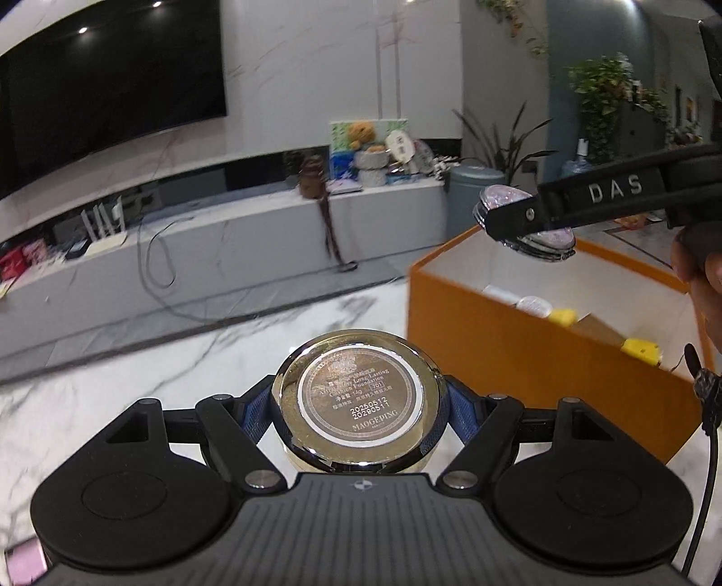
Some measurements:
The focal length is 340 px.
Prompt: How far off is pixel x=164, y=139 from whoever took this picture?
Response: 43.3 inches.

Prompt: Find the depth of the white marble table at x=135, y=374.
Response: 13.5 inches.

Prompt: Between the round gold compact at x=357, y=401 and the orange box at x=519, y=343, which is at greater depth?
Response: The orange box.

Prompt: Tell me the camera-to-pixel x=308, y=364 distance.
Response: 5.3 inches.

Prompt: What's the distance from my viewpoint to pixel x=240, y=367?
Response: 14.1 inches.

